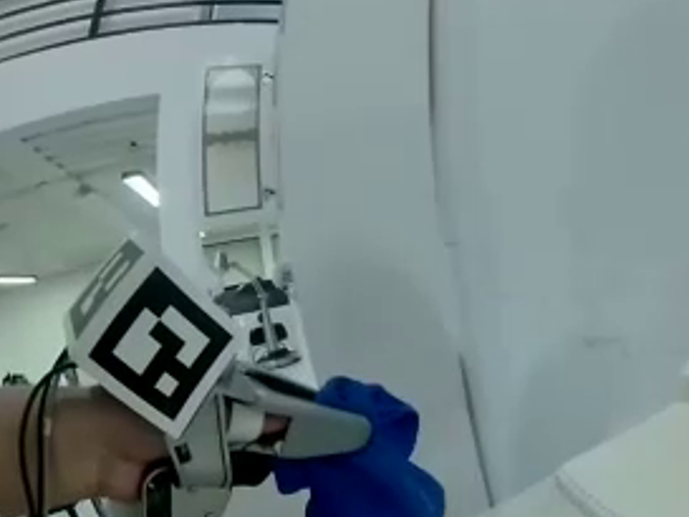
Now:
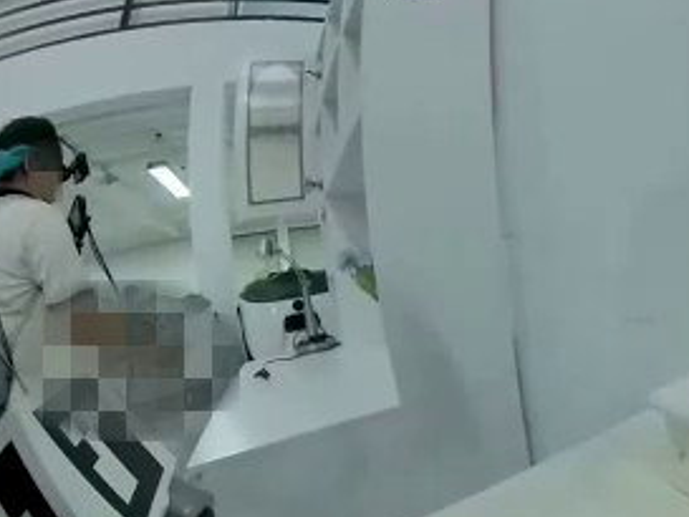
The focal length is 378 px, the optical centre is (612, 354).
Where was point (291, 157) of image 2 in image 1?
[248, 165]
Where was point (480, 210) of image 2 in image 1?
[417, 216]
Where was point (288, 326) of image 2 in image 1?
[253, 340]
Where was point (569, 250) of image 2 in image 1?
[508, 260]
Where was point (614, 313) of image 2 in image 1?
[557, 335]
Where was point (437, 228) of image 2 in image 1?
[367, 239]
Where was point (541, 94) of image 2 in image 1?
[476, 80]
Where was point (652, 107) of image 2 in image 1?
[589, 82]
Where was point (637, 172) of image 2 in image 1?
[574, 164]
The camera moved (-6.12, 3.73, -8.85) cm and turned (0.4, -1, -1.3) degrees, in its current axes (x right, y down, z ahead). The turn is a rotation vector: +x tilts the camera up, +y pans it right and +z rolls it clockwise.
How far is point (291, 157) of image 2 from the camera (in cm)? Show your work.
Match in image 1: (248, 165)
Lens distortion: too large to triangulate
Depth ≈ 106.5 cm
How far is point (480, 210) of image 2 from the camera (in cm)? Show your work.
Match in image 1: (417, 216)
Lens distortion: too large to triangulate
Depth ≈ 66.2 cm
